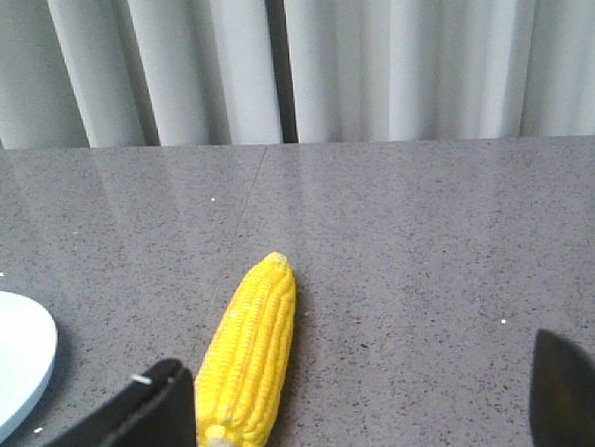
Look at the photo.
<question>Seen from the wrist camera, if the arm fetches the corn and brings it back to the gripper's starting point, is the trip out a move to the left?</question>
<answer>yes</answer>
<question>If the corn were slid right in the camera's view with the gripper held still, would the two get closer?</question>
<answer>yes</answer>
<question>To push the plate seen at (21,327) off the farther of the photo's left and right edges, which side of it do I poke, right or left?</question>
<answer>left</answer>
